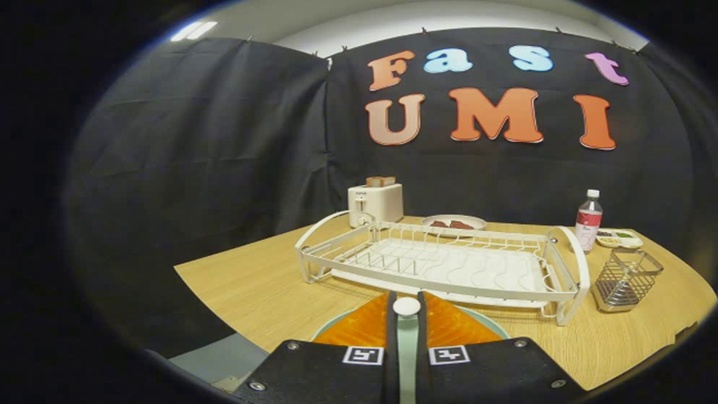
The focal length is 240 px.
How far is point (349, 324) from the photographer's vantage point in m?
0.099

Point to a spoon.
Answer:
[406,307]

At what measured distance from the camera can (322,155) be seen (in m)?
1.182

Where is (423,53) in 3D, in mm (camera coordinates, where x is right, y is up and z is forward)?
(255, 790, 858)

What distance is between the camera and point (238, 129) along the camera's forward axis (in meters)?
0.903

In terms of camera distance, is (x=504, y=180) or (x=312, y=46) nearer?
(x=504, y=180)

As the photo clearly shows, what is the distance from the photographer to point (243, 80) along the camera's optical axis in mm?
869

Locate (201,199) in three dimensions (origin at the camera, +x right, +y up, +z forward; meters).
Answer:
(-0.654, 0.019, 0.819)

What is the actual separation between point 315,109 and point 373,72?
368mm

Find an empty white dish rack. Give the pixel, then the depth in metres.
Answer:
(437,265), 0.413 metres

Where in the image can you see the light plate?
(495, 326)

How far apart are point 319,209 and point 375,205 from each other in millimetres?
563

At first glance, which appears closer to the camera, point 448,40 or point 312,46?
point 448,40

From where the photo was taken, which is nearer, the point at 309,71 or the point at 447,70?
the point at 447,70

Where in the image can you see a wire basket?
[627,277]

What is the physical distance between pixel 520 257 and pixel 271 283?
49.7cm

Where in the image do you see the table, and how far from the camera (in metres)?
[256,290], 0.370 metres

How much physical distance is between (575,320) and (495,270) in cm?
19.1

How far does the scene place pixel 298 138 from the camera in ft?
3.701

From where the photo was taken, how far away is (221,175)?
877mm

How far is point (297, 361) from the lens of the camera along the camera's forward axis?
0.063 m

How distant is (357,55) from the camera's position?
42.81 inches
